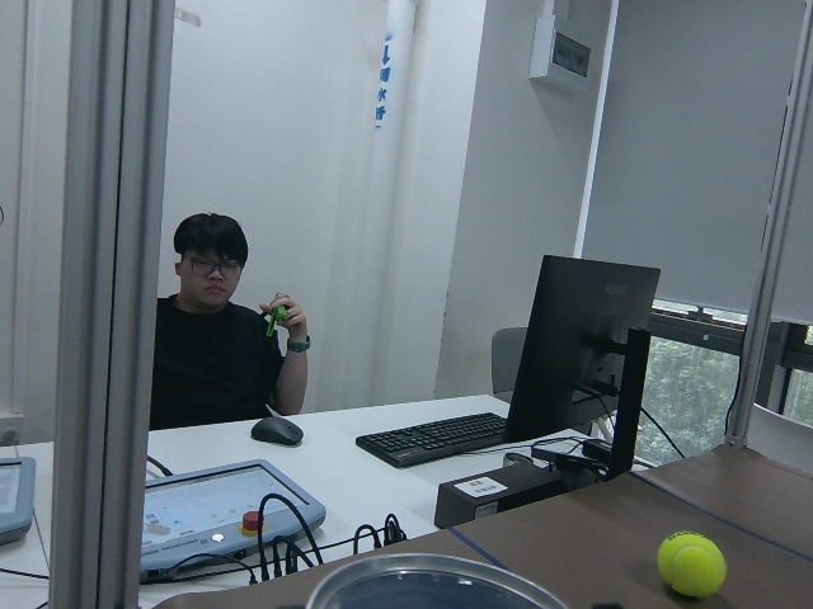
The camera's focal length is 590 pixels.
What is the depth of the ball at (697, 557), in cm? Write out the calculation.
Real span ≈ 6.6 cm
Edges: (670, 585), (713, 542)
Apparent span = √((713 - 670)² + (585 - 542)²) = 61 px
Depth = focal length · real span / apparent span = 590 · 6.6 / 61 = 63.8 cm
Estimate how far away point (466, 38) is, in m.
2.290
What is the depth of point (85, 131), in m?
0.399
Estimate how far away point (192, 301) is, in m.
1.562
